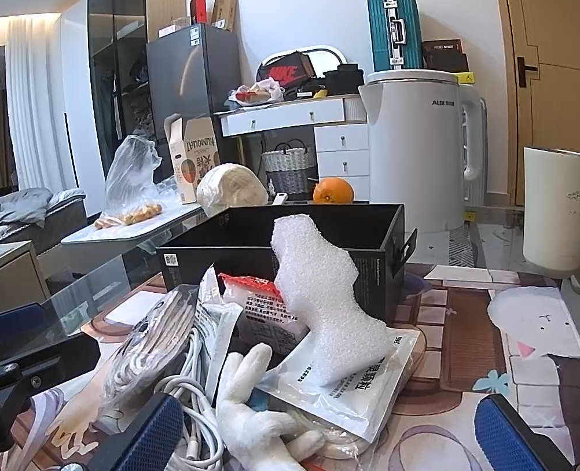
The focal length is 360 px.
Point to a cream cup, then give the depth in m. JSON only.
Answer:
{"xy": [559, 210], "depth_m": 0.265}

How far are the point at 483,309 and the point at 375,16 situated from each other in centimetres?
200.0

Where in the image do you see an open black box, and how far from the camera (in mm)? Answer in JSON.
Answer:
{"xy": [361, 250], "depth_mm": 203}

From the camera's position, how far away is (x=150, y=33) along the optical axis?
7.405ft

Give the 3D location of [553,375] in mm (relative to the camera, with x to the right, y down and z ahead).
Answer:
(165, 82, 165)

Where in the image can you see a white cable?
(197, 419)

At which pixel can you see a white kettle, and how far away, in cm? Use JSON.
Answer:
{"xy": [423, 147], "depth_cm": 42.9}

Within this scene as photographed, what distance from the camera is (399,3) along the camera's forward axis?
5.369 feet

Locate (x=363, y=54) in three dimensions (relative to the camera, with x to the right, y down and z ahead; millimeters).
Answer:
(461, -1273, 2192)

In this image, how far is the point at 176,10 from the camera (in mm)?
2329

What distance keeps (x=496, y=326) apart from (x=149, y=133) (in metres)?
2.900

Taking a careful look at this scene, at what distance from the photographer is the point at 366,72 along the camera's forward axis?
195.6cm

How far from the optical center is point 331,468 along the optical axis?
136mm

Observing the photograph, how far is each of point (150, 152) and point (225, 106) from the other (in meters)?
1.282

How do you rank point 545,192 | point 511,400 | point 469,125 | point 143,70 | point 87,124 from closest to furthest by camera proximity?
point 511,400
point 545,192
point 469,125
point 143,70
point 87,124

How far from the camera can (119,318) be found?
321mm

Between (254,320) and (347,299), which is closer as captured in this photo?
(347,299)

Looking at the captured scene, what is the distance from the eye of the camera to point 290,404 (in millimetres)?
156

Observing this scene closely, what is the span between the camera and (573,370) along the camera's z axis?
0.164 m

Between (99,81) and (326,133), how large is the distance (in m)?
2.153

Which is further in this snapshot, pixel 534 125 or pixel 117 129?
pixel 117 129
